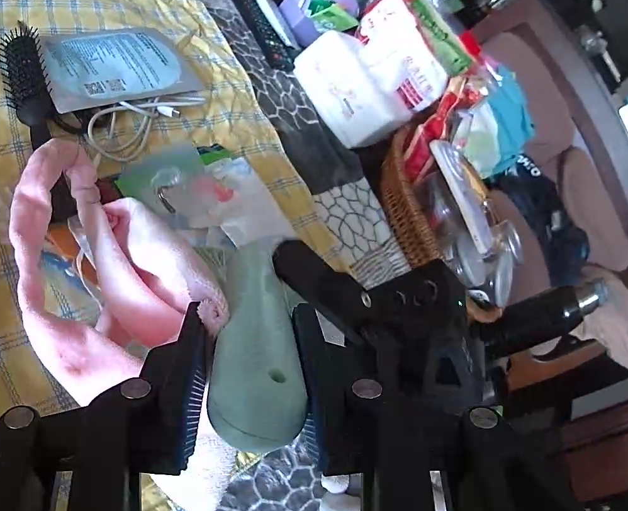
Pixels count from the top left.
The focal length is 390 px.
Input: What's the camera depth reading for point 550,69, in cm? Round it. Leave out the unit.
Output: 144
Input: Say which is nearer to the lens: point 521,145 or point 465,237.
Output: point 465,237
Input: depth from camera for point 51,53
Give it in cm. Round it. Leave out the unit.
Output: 26
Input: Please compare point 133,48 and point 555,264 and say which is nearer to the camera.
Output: point 133,48
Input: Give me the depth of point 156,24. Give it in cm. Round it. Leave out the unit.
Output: 38
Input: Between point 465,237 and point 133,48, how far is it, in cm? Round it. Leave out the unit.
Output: 48
